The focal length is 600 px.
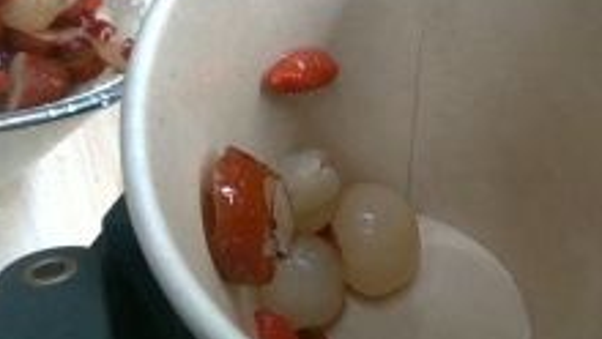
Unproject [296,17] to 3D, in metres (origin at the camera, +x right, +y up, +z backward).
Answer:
(-0.001, 0.030, -0.115)

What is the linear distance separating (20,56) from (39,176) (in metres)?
0.129

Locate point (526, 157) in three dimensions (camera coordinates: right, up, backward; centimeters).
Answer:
(5.0, 0.3, -12.9)

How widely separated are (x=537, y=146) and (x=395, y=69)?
0.122ft

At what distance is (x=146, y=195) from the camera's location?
0.069m

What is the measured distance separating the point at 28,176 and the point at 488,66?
0.770 ft

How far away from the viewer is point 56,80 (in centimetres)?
18.2

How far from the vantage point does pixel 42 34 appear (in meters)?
0.184

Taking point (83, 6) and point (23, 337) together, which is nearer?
point (23, 337)

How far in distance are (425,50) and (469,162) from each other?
34 millimetres

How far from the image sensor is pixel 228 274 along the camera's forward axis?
0.309 feet

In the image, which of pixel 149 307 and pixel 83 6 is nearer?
pixel 149 307

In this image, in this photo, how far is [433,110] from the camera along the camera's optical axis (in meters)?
0.145

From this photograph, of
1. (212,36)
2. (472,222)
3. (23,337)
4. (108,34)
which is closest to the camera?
(23,337)

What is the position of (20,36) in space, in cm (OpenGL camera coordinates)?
(-8.2, 3.9, -17.9)

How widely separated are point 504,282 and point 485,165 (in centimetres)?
3.1

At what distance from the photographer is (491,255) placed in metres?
0.158

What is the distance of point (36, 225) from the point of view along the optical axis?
28.5 cm

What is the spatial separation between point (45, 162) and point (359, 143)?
0.196m

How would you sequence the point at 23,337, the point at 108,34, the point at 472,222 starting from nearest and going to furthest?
the point at 23,337, the point at 472,222, the point at 108,34

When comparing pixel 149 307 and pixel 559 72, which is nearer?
pixel 149 307

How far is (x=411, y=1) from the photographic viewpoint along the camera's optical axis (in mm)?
122

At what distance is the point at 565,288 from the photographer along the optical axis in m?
0.119
